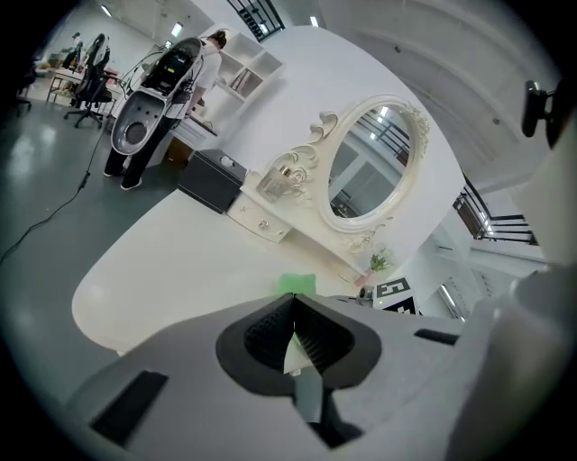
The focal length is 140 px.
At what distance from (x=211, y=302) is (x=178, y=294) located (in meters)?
0.04

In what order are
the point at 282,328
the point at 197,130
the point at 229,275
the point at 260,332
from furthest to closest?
the point at 197,130, the point at 229,275, the point at 282,328, the point at 260,332

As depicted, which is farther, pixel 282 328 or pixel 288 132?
pixel 288 132

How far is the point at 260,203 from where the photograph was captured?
0.31m

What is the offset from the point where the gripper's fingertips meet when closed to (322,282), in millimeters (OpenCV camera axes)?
(100, 132, 324)

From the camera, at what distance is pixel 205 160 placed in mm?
239

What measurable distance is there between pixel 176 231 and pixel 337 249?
656mm

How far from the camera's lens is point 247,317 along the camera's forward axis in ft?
0.22

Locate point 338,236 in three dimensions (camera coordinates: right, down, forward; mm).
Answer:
(228, 42, 622)

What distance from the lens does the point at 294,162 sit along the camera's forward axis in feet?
1.31

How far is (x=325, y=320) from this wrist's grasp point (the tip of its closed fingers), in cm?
4.2

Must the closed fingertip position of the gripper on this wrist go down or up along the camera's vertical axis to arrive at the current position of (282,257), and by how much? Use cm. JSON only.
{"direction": "down", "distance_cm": 3.0}

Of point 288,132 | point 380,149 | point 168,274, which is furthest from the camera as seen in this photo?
point 380,149

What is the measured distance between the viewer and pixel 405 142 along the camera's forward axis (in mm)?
2512

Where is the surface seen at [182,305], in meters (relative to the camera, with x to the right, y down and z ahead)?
(-0.121, 0.088, 0.116)

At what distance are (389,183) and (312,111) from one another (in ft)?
8.80

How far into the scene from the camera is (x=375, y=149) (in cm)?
261.0

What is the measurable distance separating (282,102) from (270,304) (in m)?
1.85

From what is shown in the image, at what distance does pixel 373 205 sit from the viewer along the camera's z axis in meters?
3.03

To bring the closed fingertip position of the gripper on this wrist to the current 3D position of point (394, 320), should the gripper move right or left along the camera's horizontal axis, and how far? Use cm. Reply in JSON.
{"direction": "right", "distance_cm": 4.9}

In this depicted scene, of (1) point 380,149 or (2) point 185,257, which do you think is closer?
(2) point 185,257

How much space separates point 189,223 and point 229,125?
1717 millimetres

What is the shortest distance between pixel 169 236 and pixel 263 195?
22.0 cm

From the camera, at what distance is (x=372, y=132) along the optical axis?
271.5cm

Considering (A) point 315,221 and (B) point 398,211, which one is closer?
(A) point 315,221

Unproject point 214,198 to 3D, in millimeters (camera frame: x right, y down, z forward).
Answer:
(-174, -66, 283)

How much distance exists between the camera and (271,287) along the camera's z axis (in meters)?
0.25
